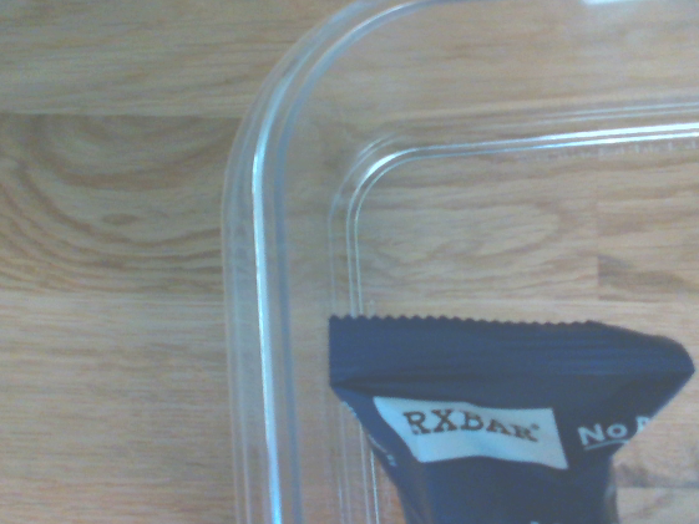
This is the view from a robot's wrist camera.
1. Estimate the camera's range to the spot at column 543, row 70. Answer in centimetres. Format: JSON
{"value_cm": 22.2}
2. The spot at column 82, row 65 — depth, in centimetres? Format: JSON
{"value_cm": 21.9}
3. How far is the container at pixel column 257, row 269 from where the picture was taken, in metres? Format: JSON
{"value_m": 0.216}
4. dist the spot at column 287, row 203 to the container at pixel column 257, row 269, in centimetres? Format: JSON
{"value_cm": 2.1}
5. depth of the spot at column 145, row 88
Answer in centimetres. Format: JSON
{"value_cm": 21.9}
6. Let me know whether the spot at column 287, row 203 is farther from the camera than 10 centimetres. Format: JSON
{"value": true}
